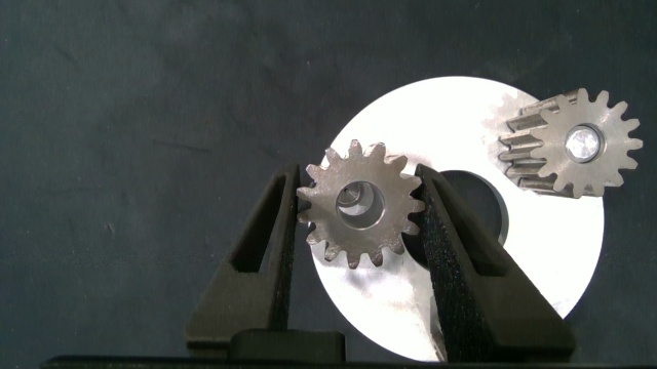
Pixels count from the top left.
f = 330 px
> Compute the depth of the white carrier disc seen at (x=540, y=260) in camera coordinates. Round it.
About 0.16 meters.
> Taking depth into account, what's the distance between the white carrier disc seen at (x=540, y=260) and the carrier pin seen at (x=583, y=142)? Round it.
About 0.06 meters.
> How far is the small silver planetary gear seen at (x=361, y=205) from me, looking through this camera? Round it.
About 0.12 meters.
